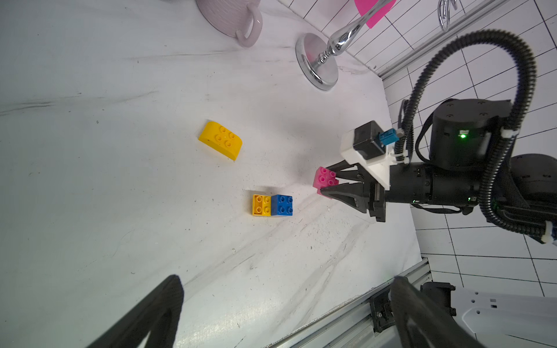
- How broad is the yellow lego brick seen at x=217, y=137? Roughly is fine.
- The yellow lego brick seen at x=217, y=137: about 4 centimetres.
